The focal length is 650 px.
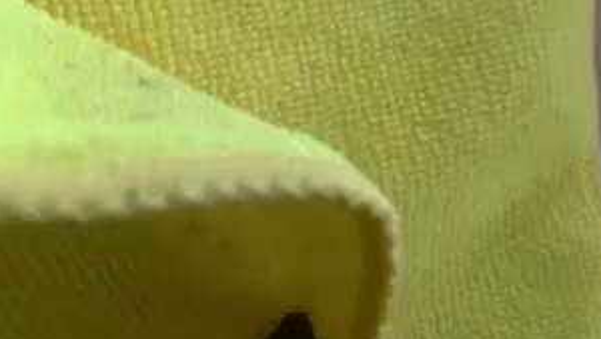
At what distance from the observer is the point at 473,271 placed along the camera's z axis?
13.3cm

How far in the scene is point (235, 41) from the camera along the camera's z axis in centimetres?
11.4

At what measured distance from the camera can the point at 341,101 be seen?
0.402 ft

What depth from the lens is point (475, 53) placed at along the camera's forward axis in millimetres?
131

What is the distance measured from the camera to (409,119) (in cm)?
12.7

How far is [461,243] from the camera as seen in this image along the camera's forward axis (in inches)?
5.19

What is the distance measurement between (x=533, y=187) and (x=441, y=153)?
0.083ft

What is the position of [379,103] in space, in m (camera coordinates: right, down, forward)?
(0.014, -0.012, 0.125)

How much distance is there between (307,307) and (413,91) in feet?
0.164

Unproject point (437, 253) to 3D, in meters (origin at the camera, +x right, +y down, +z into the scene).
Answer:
(0.027, 0.017, 0.129)

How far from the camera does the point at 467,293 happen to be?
0.133m

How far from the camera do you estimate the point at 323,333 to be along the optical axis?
0.311 ft

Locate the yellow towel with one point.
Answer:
(365,301)
